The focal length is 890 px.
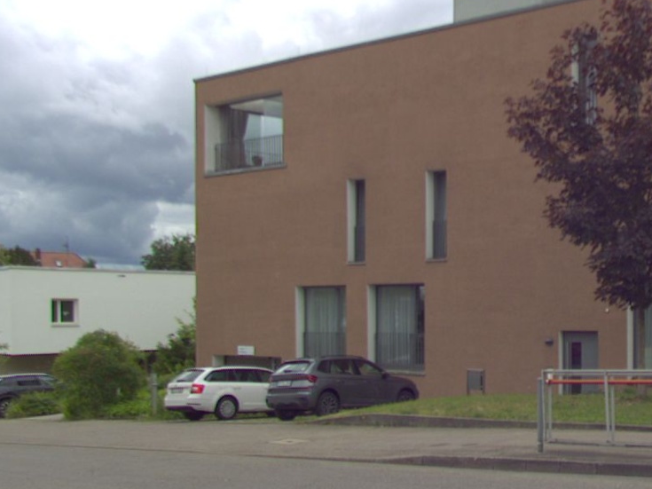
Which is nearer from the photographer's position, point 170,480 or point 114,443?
point 170,480

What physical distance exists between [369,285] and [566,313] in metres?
6.89

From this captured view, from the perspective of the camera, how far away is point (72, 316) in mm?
65657

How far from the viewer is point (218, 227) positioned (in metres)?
32.4

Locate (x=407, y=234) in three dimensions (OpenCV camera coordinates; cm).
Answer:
(242, -28, 2653)

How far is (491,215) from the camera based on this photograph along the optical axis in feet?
80.3

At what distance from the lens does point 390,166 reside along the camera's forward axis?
2714cm

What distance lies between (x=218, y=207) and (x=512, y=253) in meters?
12.2

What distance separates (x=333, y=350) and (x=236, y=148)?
28.4ft

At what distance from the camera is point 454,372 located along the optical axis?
2506 centimetres

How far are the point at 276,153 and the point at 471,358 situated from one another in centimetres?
1050

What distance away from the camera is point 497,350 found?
79.1 feet

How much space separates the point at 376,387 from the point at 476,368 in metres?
3.70

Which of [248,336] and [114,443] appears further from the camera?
[248,336]

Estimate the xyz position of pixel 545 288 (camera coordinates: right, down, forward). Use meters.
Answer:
(5.82, 1.12, 23.19)

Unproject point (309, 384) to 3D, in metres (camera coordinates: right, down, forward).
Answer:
(-0.39, 3.21, 21.13)

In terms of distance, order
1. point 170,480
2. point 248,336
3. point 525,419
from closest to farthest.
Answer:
1. point 170,480
2. point 525,419
3. point 248,336

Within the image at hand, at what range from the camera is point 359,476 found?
37.7 ft

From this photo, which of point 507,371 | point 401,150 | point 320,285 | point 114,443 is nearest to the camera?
point 114,443

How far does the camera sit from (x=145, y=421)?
2682 centimetres

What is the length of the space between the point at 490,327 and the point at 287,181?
363 inches

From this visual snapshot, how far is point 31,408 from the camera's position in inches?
1438

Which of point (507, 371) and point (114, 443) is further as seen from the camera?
point (507, 371)
